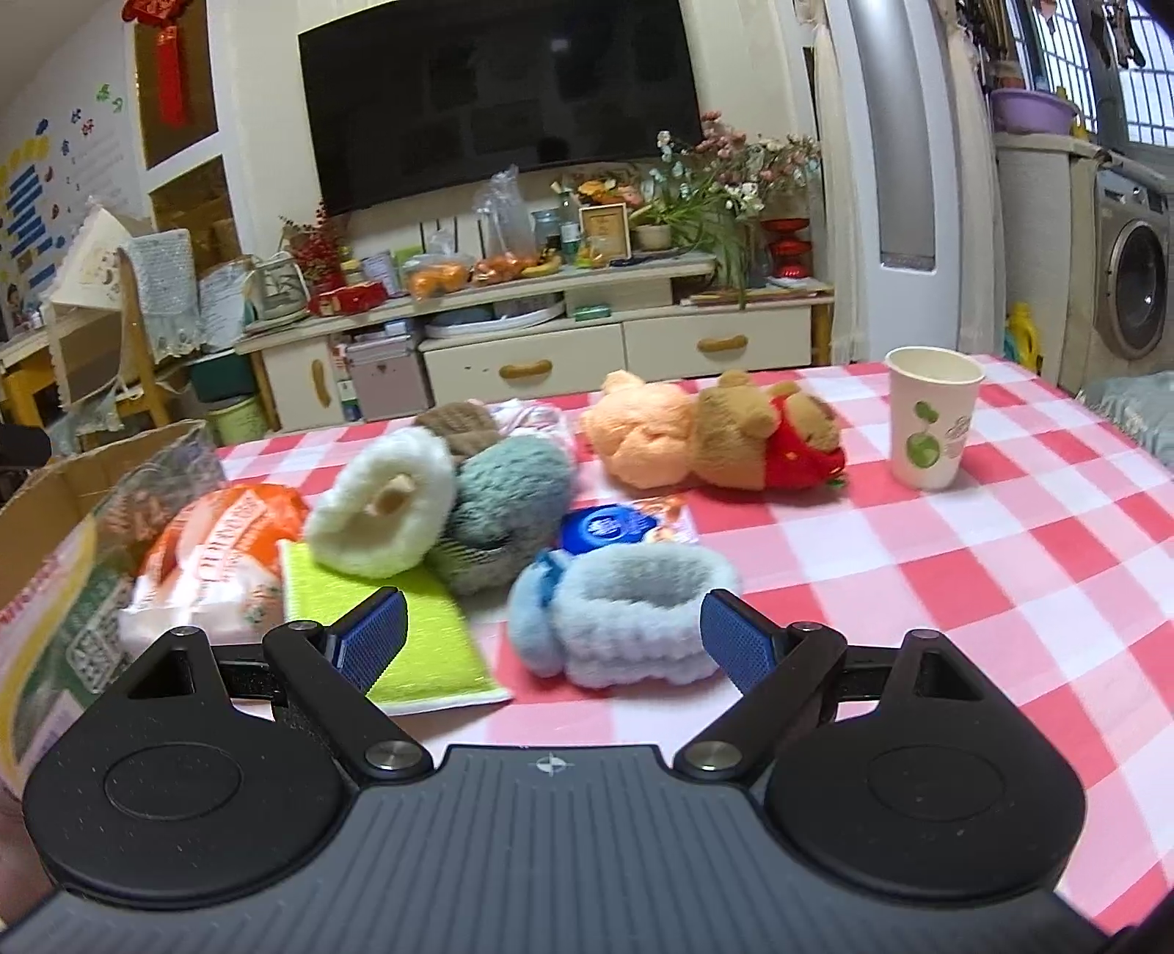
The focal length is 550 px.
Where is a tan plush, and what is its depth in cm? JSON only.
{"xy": [637, 428], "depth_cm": 32.9}
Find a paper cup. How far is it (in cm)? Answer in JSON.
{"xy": [931, 382], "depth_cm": 25.9}
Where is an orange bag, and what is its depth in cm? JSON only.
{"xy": [210, 574], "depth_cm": 21.6}
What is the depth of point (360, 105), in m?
1.275
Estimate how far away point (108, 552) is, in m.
0.220
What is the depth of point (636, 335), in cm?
131.7
